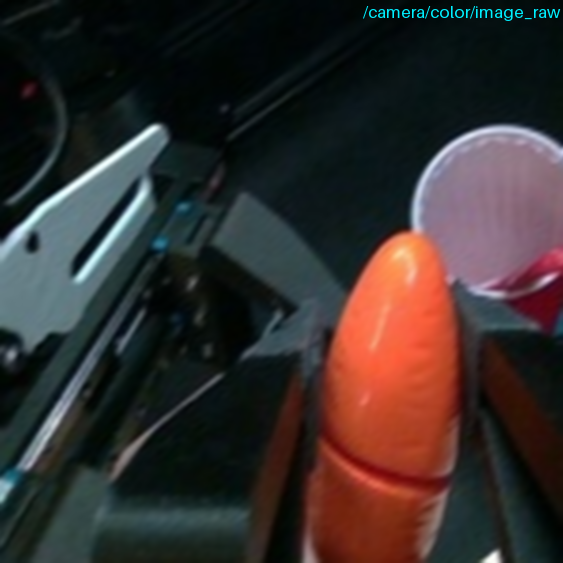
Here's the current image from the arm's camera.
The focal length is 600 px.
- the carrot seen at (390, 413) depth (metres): 0.119
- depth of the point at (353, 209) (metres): 0.519
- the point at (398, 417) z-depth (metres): 0.119
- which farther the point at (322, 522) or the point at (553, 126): point at (553, 126)
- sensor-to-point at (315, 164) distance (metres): 0.564
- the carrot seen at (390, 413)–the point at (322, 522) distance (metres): 0.025
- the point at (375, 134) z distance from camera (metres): 0.560
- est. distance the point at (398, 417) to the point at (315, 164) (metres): 0.457
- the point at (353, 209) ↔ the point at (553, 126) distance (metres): 0.185
